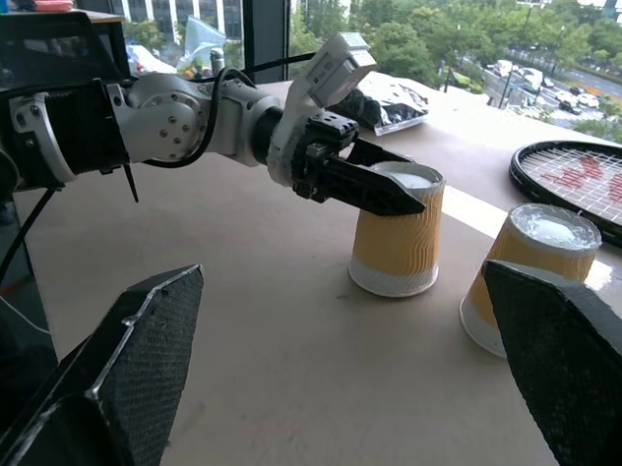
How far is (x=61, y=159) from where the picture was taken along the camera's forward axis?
0.851 feet

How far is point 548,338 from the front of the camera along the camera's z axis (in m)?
0.074

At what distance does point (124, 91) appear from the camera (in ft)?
0.906

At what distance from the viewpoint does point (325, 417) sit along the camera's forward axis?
0.215 metres

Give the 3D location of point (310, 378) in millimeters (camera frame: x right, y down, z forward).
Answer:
(0, 88, 236)

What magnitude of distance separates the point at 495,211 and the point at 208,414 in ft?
1.086

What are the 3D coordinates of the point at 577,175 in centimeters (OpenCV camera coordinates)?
(31.0, -6.7, 45.0)

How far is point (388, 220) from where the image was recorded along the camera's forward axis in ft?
0.886

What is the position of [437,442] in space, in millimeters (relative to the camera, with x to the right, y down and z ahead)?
(67, 111, 204)

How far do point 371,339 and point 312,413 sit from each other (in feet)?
0.220

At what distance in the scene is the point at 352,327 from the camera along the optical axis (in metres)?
0.269

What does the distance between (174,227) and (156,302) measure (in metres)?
0.299

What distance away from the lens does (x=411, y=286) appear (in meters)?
0.290

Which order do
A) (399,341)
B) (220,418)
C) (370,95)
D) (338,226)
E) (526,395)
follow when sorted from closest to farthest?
(526,395) < (220,418) < (399,341) < (338,226) < (370,95)

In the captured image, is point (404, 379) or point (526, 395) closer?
point (526, 395)

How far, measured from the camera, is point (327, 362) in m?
0.245

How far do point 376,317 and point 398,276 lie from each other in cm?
3.3

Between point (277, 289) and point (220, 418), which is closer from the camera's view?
point (220, 418)

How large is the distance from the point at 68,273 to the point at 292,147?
20.2cm

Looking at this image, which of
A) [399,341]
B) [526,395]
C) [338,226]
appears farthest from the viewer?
[338,226]

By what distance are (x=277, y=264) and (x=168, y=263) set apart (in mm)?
88

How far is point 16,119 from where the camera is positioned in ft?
0.814

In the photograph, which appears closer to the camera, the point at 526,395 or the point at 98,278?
the point at 526,395
